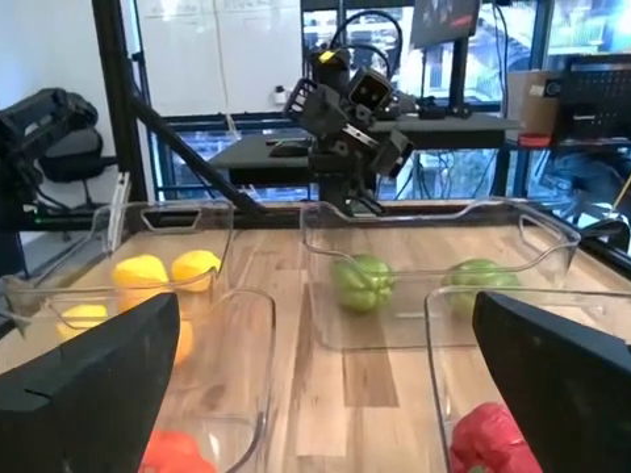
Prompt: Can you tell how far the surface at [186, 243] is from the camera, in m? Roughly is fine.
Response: Roughly 0.71 m from the viewpoint.

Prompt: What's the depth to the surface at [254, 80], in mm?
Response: Close to 3386 mm.

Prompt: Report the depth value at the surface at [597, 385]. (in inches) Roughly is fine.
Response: The surface at [597, 385] sits about 3 in away.

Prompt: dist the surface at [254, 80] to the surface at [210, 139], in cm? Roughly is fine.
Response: ~60 cm

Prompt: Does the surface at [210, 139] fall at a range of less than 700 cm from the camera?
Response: Yes.

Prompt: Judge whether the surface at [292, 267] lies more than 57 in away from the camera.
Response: No.

